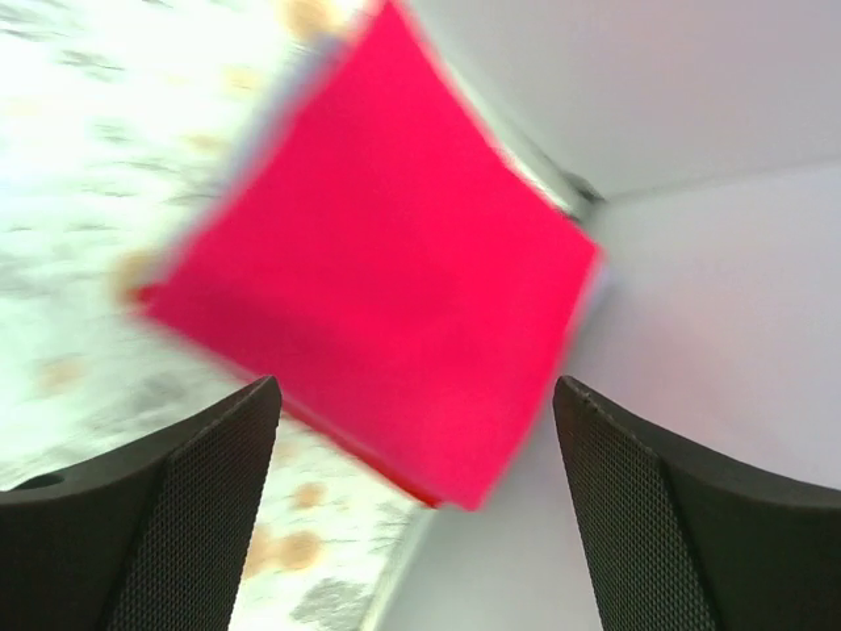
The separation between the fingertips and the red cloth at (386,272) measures 15.1 cm.
